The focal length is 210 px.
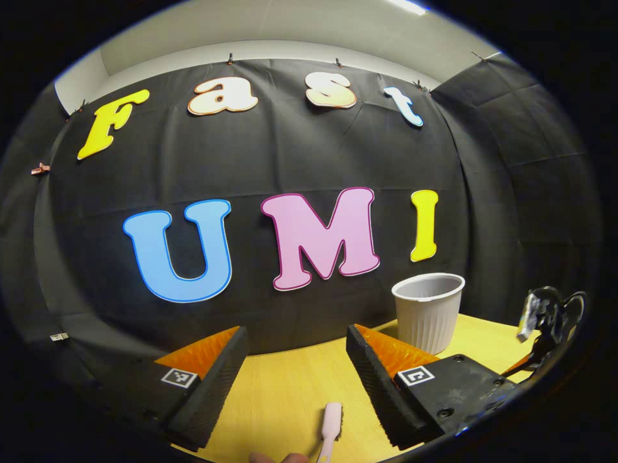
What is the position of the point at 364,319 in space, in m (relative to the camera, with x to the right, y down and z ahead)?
(0.199, 0.345, 0.636)

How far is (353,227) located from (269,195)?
0.858ft

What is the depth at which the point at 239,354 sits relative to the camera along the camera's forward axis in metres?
0.10

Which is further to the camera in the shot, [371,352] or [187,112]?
[187,112]

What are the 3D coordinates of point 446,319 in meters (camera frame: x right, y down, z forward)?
(0.384, 0.266, 0.423)

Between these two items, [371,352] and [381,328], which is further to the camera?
[381,328]

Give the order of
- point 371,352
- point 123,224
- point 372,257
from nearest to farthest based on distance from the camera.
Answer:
point 371,352
point 123,224
point 372,257

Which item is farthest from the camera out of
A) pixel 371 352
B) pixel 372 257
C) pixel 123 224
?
pixel 372 257

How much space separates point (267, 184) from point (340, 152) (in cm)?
25.4

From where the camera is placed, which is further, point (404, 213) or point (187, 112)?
point (404, 213)

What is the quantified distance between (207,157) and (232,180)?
0.11 m

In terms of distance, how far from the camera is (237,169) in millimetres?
496

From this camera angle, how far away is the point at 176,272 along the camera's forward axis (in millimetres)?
457

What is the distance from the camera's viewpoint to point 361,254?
0.61 metres

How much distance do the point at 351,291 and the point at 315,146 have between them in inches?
20.01

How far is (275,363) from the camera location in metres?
0.55

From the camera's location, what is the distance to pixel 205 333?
487 mm

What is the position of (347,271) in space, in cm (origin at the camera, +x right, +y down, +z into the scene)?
(11.6, 13.4, 60.0)

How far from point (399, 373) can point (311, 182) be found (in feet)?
1.77

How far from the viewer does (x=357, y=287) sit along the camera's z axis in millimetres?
618

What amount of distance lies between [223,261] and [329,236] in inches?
11.76

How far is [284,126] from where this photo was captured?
20.70 inches

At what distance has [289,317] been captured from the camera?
1.849 ft
